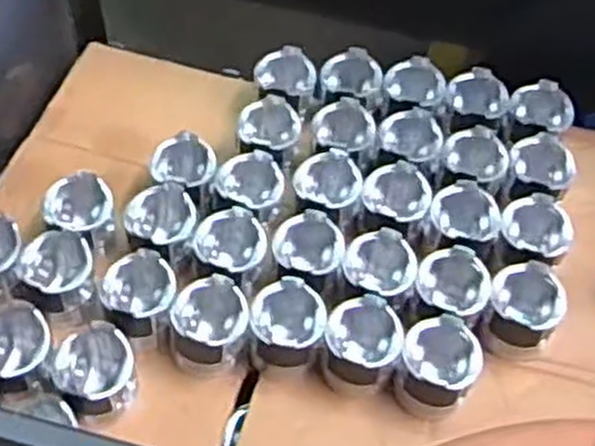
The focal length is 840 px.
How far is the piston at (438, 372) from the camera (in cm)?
90.8
